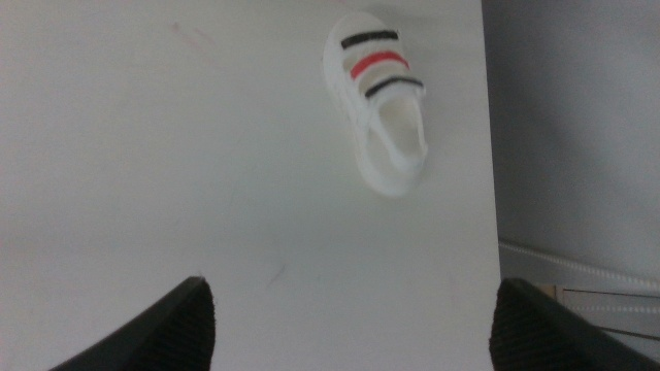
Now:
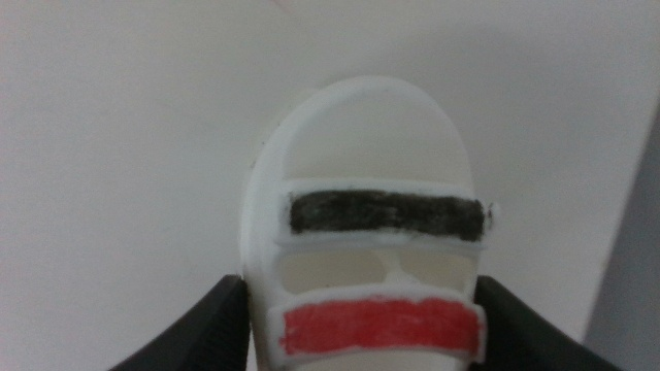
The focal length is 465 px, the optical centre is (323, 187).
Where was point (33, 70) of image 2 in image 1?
[269, 44]
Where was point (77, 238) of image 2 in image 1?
[291, 102]
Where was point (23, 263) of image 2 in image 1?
[272, 113]
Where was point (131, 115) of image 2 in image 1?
[304, 55]
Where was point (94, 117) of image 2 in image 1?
[292, 58]
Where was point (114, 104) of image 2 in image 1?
[298, 52]
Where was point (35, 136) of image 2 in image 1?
[272, 67]
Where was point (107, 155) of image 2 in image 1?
[298, 70]
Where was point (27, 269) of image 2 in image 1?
[274, 116]
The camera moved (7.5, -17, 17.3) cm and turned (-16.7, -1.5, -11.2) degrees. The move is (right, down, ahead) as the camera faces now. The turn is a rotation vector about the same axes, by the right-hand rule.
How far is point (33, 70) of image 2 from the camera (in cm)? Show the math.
Match in image 1: (269, 44)
Lens distortion: small
With the camera's turn undone = (269, 44) rotated by (16.7, 1.5, 11.2) degrees = (322, -131)
Parallax in x = 322 − 33 = 289 px
Pixels from centre = 322 − 323 = -1 px
Depth = (focal length × move right − pixels from centre × move ahead) ÷ parallax = (465 × 7.5 − (-1) × 17.3) ÷ 289 = (3487.5 − (-17.3)) ÷ 289 = 3504.8 ÷ 289 = 12.1 cm
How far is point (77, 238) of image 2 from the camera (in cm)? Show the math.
Match in image 1: (291, 102)
Lens distortion: small
With the camera's turn undone = (291, 102) rotated by (16.7, 1.5, 11.2) degrees = (334, -54)
Parallax in y = -54 − 238 = -292 px
Pixels from centre = -54 − 187 = -241 px
Depth = (focal length × move down − pixels from centre × move ahead) ÷ parallax = (465 × (-17) − (-241) × 17.3) ÷ (-292) = (-7905 − (-4169.3)) ÷ (-292) = -3735.7 ÷ (-292) = 12.8 cm
